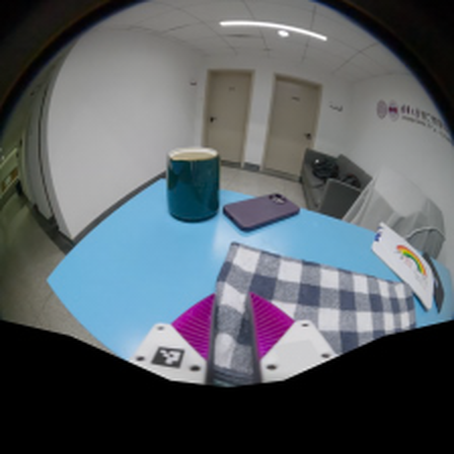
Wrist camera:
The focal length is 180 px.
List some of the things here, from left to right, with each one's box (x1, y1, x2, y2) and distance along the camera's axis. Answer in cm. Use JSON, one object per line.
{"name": "teal ceramic mug", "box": [166, 148, 221, 221], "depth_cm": 27.2}
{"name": "beige door", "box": [205, 71, 251, 162], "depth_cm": 316.6}
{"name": "purple smartphone", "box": [223, 193, 300, 231], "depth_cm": 35.2}
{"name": "beige door", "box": [263, 77, 320, 176], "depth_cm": 266.4}
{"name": "gray sofa", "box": [302, 148, 371, 219], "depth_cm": 146.6}
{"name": "black bag", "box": [312, 158, 338, 182], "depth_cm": 223.1}

